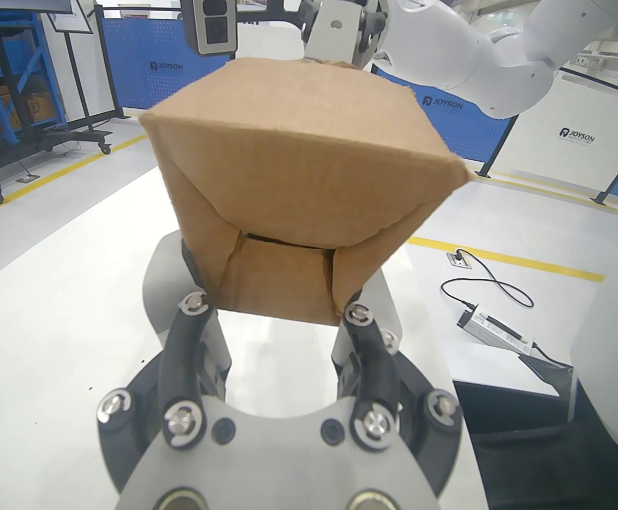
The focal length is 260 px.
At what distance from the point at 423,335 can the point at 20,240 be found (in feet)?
5.83

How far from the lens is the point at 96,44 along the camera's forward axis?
7.610 ft

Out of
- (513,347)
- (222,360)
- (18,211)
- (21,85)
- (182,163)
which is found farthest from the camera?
(21,85)

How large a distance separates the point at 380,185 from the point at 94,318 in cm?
34.5

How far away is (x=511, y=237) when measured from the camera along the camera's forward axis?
6.350ft

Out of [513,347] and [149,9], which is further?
[149,9]

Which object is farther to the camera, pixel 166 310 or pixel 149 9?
pixel 149 9

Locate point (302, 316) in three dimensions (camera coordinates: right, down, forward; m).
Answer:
(-0.003, 0.026, 0.108)

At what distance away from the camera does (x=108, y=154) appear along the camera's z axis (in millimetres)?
2009

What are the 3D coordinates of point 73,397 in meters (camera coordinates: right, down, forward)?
(-0.216, 0.132, 0.203)

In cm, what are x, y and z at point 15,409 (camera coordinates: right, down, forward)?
(-25.9, 13.9, 18.0)

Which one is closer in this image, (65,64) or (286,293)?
(286,293)

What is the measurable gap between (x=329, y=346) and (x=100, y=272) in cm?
32.3

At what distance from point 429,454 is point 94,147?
9.905ft

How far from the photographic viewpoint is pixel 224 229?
0.280 ft

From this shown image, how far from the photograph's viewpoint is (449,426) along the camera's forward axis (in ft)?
0.23

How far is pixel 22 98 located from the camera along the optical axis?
5.011ft

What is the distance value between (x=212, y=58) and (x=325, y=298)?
3269 mm

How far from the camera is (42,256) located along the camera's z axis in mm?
311

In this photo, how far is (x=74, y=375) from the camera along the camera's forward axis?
21.6cm

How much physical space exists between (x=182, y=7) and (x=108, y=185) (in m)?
1.98

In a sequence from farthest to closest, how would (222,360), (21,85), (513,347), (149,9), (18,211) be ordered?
(149,9) > (21,85) > (18,211) > (513,347) > (222,360)

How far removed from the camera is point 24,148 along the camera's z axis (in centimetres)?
154.0
